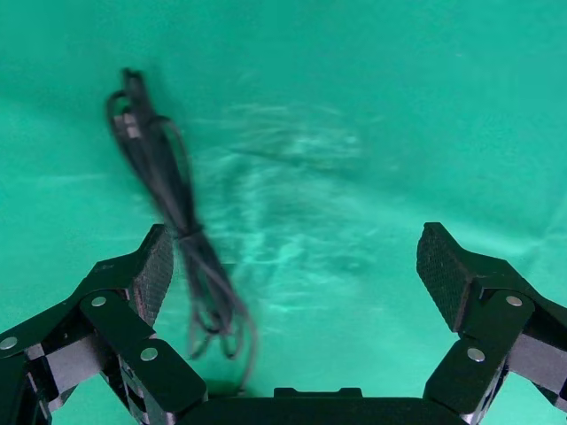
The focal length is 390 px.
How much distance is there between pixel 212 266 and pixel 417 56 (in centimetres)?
15.2

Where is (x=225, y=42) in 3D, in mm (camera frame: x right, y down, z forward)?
(-27, -80, 180)

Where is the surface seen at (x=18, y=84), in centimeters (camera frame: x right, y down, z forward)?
(-11.8, -5.7, 16.8)

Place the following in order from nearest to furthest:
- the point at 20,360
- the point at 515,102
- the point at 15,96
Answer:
the point at 20,360, the point at 15,96, the point at 515,102

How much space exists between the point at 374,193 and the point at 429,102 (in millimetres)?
56

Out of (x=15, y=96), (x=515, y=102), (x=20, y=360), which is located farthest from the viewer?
(x=515, y=102)

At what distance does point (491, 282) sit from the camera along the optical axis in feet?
0.357

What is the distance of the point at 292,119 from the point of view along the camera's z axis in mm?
194

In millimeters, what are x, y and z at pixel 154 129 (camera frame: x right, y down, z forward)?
(-61, -39, 180)

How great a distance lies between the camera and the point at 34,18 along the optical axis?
163mm

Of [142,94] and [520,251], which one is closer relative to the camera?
[142,94]

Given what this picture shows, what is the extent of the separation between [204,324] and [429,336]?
5.53 inches

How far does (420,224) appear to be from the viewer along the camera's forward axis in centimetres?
22.2

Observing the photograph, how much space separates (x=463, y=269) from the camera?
0.115 metres

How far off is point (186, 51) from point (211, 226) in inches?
3.33

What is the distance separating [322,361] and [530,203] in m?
0.156

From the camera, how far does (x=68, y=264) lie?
19.1 centimetres

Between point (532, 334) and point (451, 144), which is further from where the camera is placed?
point (451, 144)

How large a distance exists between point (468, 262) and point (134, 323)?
9.7 centimetres

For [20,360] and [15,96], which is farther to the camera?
[15,96]

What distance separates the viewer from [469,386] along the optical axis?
7.3cm

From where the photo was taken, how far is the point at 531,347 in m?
0.098

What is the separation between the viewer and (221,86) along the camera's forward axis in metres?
0.184
